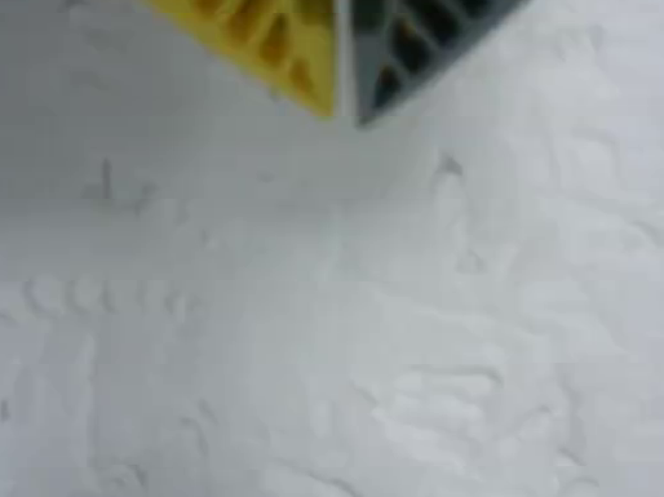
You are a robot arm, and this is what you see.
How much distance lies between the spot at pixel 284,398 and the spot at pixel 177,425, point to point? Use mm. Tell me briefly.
Somewhere around 29 millimetres.
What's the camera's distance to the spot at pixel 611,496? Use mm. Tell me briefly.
About 147 millimetres.
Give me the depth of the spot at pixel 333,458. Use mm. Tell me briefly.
The spot at pixel 333,458 sits about 151 millimetres away.
